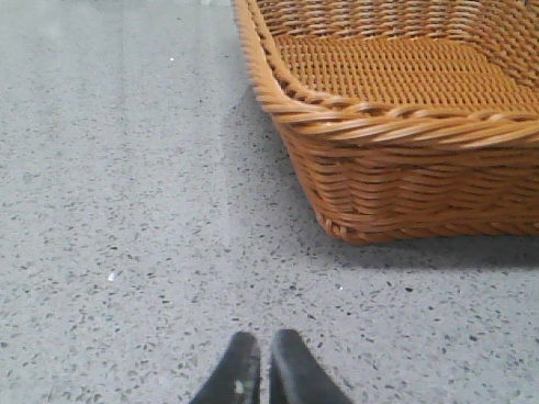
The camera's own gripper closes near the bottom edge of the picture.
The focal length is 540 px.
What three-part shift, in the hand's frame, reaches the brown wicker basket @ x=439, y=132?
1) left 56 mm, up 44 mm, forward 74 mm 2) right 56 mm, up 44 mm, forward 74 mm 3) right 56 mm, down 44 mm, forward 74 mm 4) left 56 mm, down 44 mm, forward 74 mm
2
